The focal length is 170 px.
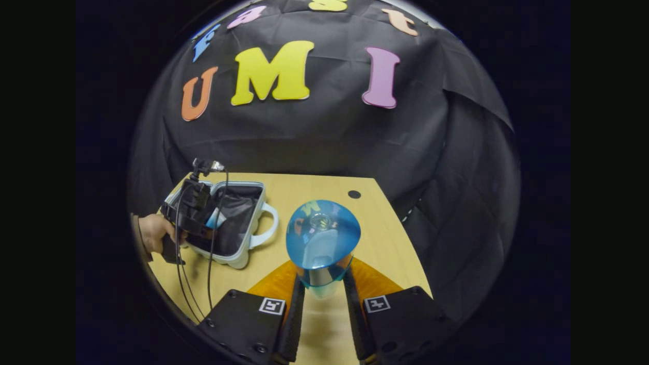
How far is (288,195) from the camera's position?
0.63 m

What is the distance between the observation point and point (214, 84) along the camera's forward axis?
19.95 inches

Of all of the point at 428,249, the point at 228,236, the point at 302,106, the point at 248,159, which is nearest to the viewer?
the point at 228,236

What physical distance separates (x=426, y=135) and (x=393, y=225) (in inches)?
22.38

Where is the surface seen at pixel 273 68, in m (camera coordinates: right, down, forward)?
(-0.210, -0.536, 0.484)

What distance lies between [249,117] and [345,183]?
557 mm

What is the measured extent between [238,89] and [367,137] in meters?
0.64

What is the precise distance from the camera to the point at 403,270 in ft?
1.19

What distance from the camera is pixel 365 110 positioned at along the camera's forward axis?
603mm

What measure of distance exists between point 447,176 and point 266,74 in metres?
1.09

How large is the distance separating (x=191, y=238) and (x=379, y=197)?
0.71 m

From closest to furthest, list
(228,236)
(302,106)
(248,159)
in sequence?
(228,236)
(302,106)
(248,159)

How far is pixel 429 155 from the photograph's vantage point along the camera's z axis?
77.0 cm

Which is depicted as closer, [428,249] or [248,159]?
[248,159]

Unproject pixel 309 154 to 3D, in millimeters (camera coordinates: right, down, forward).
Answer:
(-67, -143, 714)

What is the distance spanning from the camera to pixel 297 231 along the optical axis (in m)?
0.09

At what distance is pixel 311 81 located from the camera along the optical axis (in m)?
0.53

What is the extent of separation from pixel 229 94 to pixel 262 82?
181mm

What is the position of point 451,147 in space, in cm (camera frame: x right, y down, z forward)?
(72.2, -23.1, 69.2)

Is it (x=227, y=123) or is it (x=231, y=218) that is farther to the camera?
(x=227, y=123)

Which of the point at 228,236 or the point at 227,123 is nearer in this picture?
the point at 228,236

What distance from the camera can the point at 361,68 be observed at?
0.49 meters

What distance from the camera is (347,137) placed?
677 millimetres
